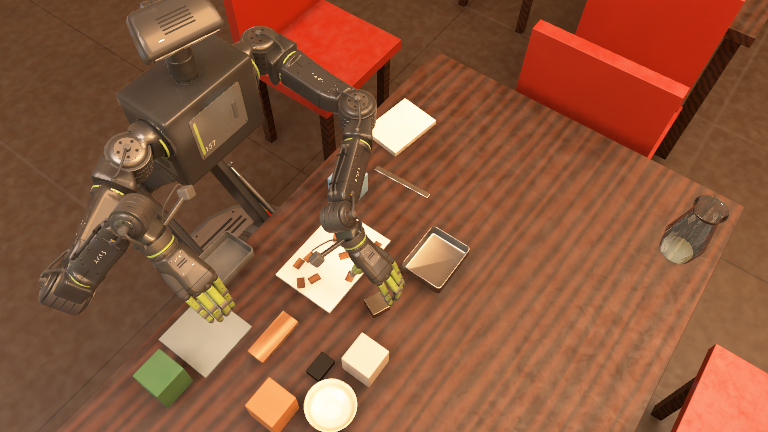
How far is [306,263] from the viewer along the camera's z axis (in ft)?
5.231

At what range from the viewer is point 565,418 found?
4.594 feet

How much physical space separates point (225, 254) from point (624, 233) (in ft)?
3.533

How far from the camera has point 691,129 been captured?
2.915 meters

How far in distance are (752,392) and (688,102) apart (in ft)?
4.199

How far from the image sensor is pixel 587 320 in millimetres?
1531

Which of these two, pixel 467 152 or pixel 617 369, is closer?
pixel 617 369

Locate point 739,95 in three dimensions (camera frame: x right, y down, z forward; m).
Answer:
(1.766, -0.599, 3.039)

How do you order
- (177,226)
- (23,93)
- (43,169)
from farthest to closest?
(23,93)
(43,169)
(177,226)

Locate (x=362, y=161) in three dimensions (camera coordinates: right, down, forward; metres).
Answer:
(-0.049, -0.125, 1.404)

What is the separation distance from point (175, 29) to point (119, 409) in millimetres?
853

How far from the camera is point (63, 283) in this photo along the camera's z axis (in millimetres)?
1143

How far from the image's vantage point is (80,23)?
10.648 ft

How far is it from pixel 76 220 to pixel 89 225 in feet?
4.921

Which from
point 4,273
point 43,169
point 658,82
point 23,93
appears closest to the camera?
point 658,82

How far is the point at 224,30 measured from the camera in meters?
3.234

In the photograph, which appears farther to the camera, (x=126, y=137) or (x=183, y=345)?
(x=183, y=345)

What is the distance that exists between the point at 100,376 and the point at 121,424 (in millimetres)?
970

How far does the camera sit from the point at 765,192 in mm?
2723

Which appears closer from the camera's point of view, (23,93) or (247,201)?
(247,201)

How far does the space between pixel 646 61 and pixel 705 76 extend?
370 mm

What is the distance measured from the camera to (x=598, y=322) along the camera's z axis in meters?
1.528

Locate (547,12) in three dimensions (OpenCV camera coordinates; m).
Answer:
(0.896, -1.115, 3.352)
